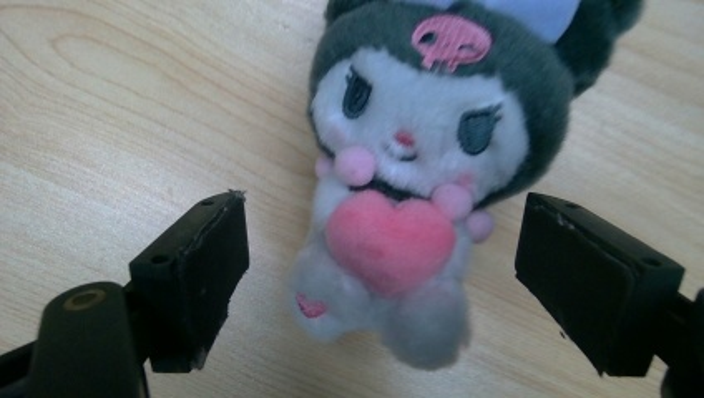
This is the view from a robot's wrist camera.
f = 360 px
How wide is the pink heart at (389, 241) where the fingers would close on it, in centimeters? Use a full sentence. The estimated width of the pink heart at (389, 241) is 2.8 centimeters.
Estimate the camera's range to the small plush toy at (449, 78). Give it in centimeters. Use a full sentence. The depth of the small plush toy at (449, 78) is 8.4 centimeters.
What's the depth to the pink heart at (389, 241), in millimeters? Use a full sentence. From where the picture was taken, the pink heart at (389, 241) is about 83 millimeters away.
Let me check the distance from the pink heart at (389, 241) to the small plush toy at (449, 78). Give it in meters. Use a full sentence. As the crow flies, the pink heart at (389, 241) to the small plush toy at (449, 78) is 0.040 meters.
